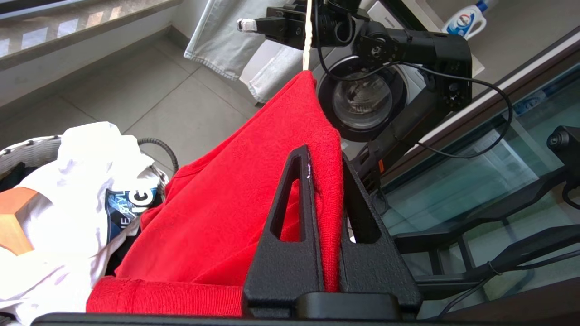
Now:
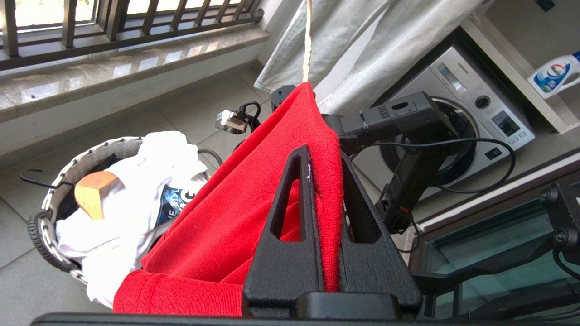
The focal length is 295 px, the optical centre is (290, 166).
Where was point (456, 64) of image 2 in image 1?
[383, 19]
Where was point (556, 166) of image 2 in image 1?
[470, 107]
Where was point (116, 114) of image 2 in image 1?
[2, 109]
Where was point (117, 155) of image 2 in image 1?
[26, 163]
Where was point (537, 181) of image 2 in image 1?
[457, 123]
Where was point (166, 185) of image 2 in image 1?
[108, 190]
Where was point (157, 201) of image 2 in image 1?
[101, 211]
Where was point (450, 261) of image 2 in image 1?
[392, 206]
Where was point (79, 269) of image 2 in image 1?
[14, 320]
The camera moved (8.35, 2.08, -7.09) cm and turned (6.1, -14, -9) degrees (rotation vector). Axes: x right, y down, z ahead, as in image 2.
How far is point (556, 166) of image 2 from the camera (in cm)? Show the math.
Match in image 1: (470, 107)
Lens distortion: small
With the camera's turn undone = (470, 107) rotated by (-6.1, 14, 9) degrees = (592, 171)
Disparity in x = 592 - 556 = 36 px
Pixels from centre = 592 - 290 = 302 px
Depth = (focal length * move right - pixels from centre * move ahead) / disparity = (295 * 8.35 - 302 * (-7.09)) / 36 = (2463.25 - (-2141.18)) / 36 = 4604.43 / 36 = 127.9 cm
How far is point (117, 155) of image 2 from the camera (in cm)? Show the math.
Match in image 1: (26, 163)
Lens distortion: small
With the camera's turn undone = (26, 163) rotated by (-6.1, 14, 9) degrees = (135, 163)
Disparity in x = 135 - 117 = 18 px
Pixels from centre = 135 - 290 = -155 px
Depth = (focal length * move right - pixels from centre * move ahead) / disparity = (295 * 8.35 - (-155) * (-7.09)) / 18 = (2463.25 - 1098.95) / 18 = 1364.3 / 18 = 75.8 cm
